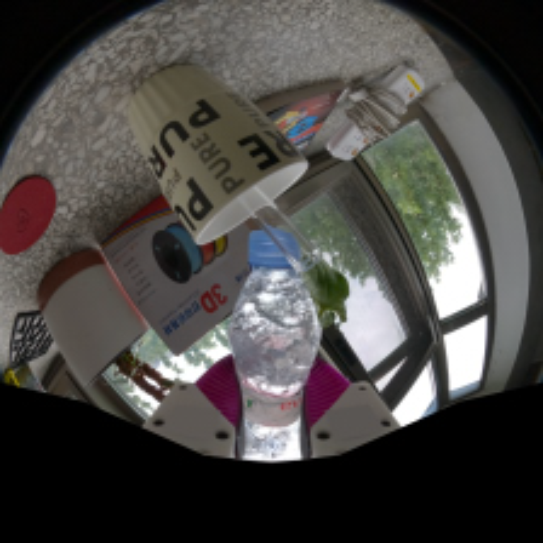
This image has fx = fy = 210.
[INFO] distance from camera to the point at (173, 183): 9.7 cm
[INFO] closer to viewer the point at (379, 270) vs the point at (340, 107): the point at (340, 107)
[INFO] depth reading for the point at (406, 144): 64.7 cm
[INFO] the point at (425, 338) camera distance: 90.1 cm
